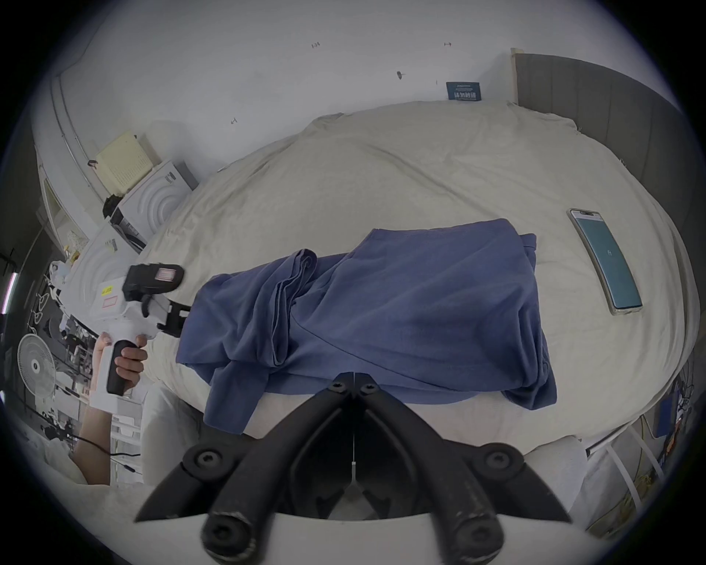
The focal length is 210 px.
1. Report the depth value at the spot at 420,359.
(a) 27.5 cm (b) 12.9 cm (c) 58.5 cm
(b)
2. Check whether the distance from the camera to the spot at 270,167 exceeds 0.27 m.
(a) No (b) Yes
(b)
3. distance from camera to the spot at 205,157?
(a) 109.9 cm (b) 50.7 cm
(a)
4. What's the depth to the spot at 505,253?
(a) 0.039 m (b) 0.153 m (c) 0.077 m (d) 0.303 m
(b)
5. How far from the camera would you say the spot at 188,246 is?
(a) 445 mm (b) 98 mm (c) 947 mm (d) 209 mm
(a)
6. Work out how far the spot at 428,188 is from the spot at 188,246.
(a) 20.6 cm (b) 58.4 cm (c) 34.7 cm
(b)
